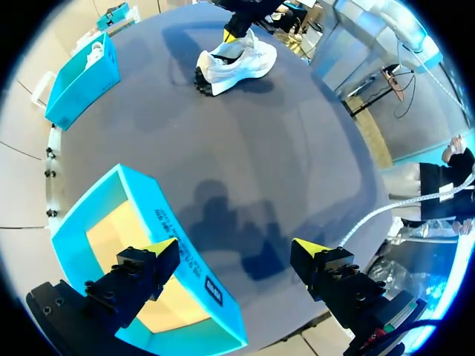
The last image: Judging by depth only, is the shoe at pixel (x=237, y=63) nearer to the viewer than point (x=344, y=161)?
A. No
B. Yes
B
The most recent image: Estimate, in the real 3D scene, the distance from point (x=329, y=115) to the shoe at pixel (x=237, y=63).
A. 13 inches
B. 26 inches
A
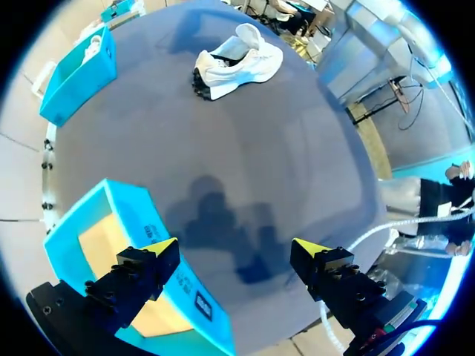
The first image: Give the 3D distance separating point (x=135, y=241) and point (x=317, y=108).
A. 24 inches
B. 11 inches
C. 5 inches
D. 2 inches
A
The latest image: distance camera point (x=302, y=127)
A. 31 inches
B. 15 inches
B
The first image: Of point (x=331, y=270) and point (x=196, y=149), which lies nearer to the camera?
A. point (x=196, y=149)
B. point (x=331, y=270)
B
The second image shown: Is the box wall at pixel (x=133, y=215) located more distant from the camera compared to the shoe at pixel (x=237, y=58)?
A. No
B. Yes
A
